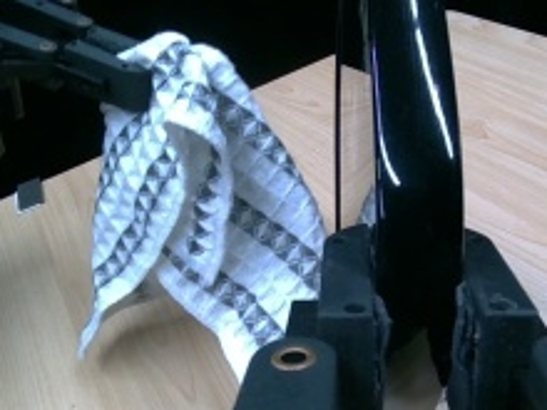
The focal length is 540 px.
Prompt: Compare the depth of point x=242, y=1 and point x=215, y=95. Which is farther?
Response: Point x=242, y=1.

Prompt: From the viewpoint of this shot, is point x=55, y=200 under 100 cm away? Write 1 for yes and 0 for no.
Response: 1

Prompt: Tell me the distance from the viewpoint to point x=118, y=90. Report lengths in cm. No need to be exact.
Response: 27 cm.

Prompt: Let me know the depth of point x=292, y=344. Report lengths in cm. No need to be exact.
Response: 7 cm.

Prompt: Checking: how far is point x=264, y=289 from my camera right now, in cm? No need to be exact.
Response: 28 cm.

